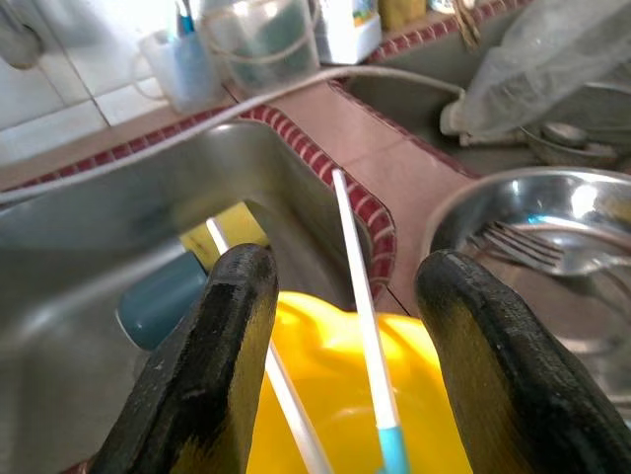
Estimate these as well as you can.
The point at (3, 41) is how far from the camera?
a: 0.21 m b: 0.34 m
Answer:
b
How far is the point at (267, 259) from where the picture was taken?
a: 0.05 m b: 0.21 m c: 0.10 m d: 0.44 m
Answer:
c
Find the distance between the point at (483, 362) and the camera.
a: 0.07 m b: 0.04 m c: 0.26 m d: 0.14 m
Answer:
a
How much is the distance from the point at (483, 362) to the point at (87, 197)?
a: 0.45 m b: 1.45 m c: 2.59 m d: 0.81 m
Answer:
a
